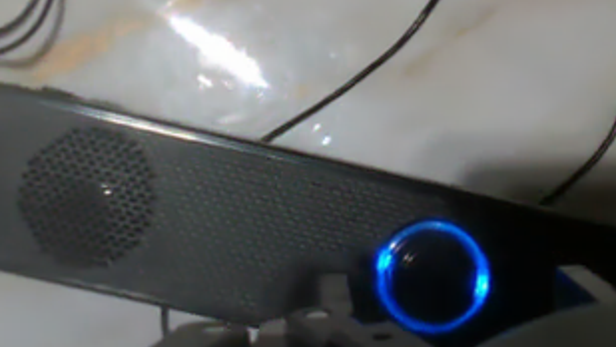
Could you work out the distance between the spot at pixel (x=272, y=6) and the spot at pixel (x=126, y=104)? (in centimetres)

Roughly 6.8 centimetres.

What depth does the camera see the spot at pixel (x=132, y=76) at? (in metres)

Somewhere near 0.350 metres.

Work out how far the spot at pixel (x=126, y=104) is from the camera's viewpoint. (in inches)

Depth: 13.8 inches.

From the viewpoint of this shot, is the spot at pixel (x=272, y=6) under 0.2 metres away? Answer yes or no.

No.

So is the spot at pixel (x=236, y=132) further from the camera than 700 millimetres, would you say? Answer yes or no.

No.

